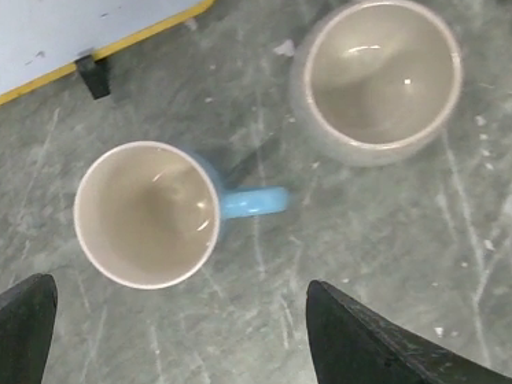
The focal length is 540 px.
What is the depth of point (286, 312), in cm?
39.1
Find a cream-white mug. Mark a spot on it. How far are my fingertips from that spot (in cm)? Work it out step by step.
Where the fingertips would meet: pixel (188, 289), depth ≈ 14.9 cm
Cream-white mug: pixel (378, 74), depth ≈ 34.8 cm
Ahead = object depth - fingertip depth = 34.8 - 14.9 = 19.9 cm
Right of the fingertips ≈ 12.5 cm
Down from the fingertips ≈ -11.4 cm
Total distance = √(ahead² + right² + down²) = √(19.9² + 12.5² + (-11.4)²) = 26.1 cm
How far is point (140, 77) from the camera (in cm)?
39.2
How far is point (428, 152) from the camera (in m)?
0.358
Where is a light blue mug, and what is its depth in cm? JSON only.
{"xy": [147, 217], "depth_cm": 40.2}
